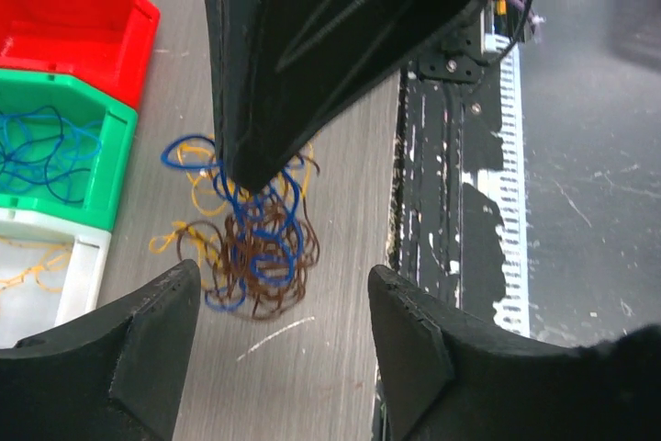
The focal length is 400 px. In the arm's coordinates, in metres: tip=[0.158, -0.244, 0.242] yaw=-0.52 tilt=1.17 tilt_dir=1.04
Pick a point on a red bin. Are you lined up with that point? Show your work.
Red bin: pixel (84, 39)
Where the gripper would land if lowered vertically: (281, 315)
Error right in the image ≈ -0.218 m
Error up in the image ≈ 0.296 m
Image right, in the arm's axes = (cos(yaw), sin(yaw)) = (cos(-0.52), sin(-0.52)) = (0.868, -0.497)
Image up, in the arm's axes = (-sin(yaw), cos(yaw)) = (0.497, 0.868)
Move = error right * image right + error up * image up = -0.218 * (0.868, -0.497) + 0.296 * (0.497, 0.868) = (-0.042, 0.365) m
Target = tip + move = (0.158, -0.244) + (-0.042, 0.365) = (0.116, 0.121) m
Distance to move = sqrt((-0.042)^2 + 0.365^2) = 0.367 m
Lined up (within 0.02 m)? 0.367 >= 0.02, so no
